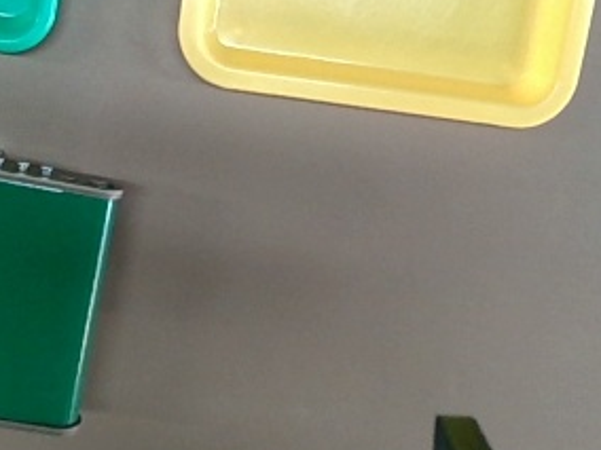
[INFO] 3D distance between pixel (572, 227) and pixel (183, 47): 30.7 centimetres
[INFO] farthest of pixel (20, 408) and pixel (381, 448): pixel (381, 448)
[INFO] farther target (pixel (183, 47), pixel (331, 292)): pixel (331, 292)
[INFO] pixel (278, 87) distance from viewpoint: 52.5 centimetres
